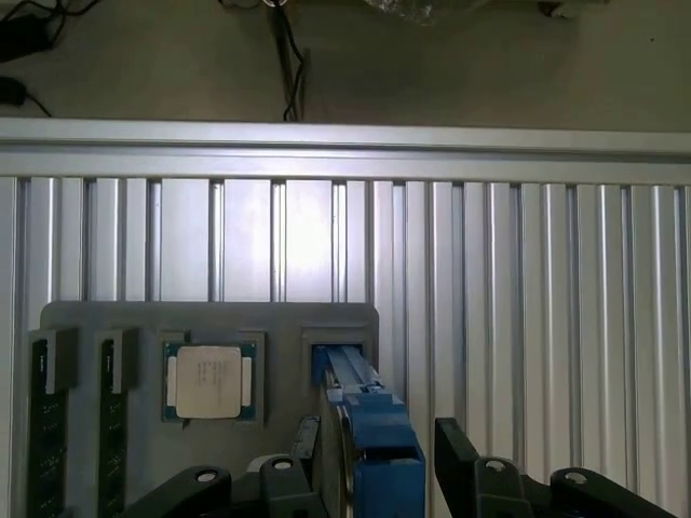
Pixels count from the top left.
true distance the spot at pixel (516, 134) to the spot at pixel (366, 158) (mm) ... 105
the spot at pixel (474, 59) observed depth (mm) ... 1177
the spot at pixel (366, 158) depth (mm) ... 284
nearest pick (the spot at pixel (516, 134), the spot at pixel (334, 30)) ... spot at pixel (516, 134)
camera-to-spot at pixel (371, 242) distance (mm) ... 283
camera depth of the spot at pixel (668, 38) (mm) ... 1227
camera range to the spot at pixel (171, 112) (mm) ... 1103
